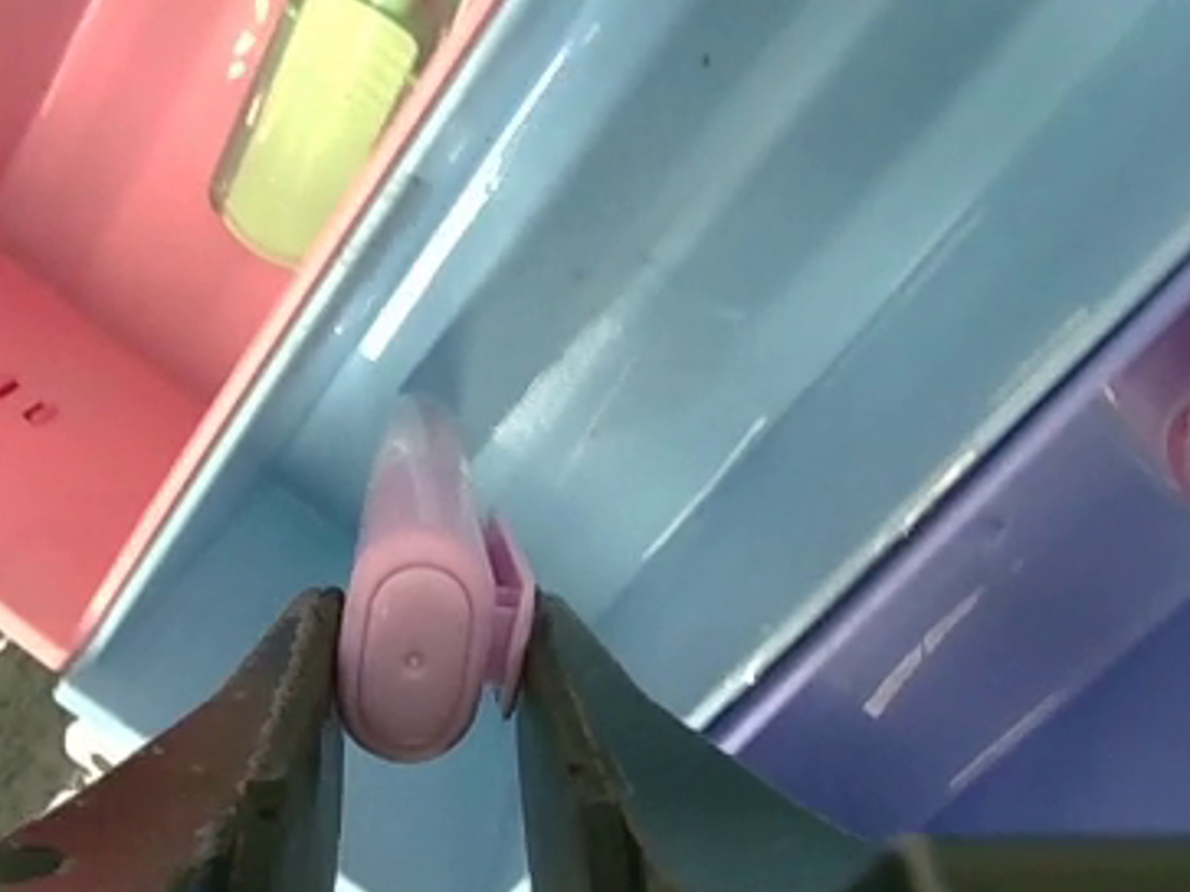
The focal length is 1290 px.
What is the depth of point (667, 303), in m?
0.216
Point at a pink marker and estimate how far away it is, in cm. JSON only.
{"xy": [444, 588], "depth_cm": 12.0}
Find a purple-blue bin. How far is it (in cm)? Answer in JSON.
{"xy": [1063, 660], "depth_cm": 22.5}
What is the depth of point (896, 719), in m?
0.236
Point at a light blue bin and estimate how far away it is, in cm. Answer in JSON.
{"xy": [903, 44], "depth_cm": 19.2}
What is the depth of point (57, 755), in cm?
29.8
